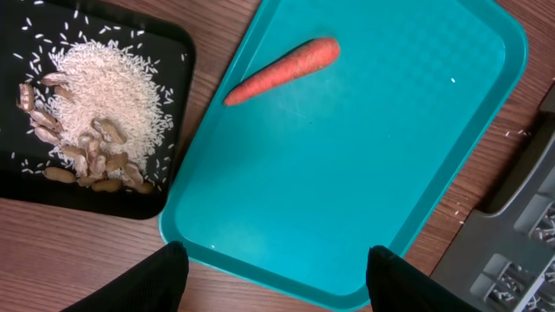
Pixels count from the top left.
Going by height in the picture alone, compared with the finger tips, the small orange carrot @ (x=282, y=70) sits higher.
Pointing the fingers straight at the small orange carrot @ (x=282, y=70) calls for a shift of 0 centimetres right and 3 centimetres up.
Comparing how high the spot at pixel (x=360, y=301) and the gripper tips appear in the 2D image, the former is lower.
